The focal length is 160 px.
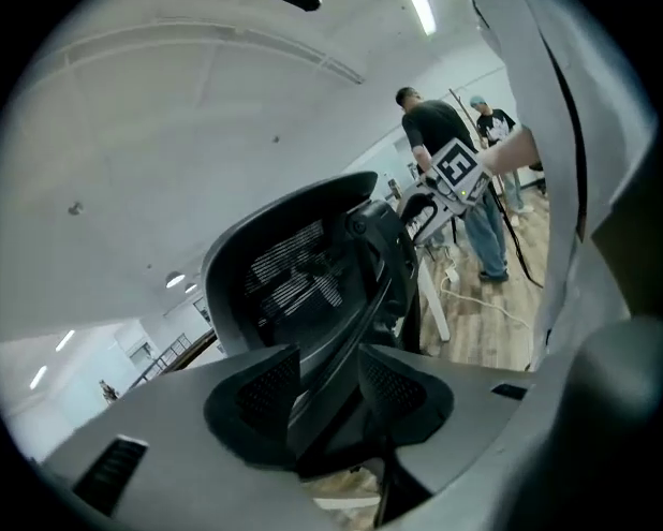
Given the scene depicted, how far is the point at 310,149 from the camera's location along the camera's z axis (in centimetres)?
346.1

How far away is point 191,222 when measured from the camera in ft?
10.271

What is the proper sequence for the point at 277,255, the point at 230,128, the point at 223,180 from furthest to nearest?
1. the point at 223,180
2. the point at 230,128
3. the point at 277,255

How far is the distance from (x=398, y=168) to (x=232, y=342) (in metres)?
4.190

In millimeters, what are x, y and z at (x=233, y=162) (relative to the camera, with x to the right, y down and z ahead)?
(-2006, -2108, 2667)

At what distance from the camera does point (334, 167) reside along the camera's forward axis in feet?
11.498

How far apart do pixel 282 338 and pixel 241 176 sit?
4195 mm

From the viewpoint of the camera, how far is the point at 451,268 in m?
1.598

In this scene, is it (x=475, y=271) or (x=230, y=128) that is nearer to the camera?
(x=475, y=271)

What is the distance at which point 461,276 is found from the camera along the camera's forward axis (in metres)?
1.402

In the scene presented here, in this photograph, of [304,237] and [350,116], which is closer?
[304,237]

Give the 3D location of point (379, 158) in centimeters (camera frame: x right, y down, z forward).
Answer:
(111.8, -251.3, 328.8)

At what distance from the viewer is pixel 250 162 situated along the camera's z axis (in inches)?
117.17

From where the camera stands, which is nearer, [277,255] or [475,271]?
[277,255]

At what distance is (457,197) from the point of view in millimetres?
212

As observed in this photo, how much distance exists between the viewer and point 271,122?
2386mm

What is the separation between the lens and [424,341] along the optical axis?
1.109 m

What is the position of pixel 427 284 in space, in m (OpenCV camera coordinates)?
(0.576, 0.117, 0.885)

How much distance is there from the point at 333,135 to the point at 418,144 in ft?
10.106

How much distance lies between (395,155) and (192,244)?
5774 millimetres

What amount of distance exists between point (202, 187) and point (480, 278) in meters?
4.622

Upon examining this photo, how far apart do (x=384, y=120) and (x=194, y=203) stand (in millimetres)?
4262

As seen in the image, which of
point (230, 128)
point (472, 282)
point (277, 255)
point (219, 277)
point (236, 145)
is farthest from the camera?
point (236, 145)
